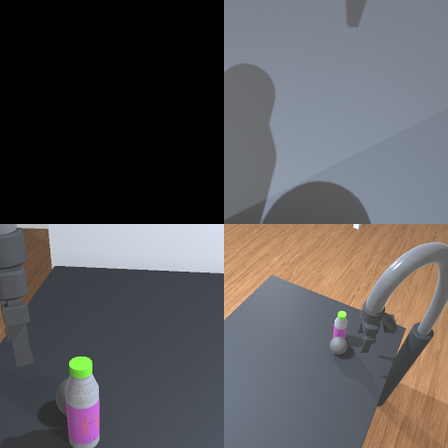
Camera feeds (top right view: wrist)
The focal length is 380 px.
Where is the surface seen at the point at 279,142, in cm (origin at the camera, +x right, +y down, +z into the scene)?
(-3.2, 1.7, 21.6)

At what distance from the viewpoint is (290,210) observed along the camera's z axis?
0.220 metres

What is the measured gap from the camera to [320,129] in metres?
0.212

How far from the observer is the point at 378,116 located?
0.681 feet

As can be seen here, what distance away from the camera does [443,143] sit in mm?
205

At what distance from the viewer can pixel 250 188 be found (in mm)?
221

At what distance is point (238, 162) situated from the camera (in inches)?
8.65

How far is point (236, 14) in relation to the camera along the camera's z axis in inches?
8.21

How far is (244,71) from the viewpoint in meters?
0.212

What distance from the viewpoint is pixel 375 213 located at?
0.215 meters
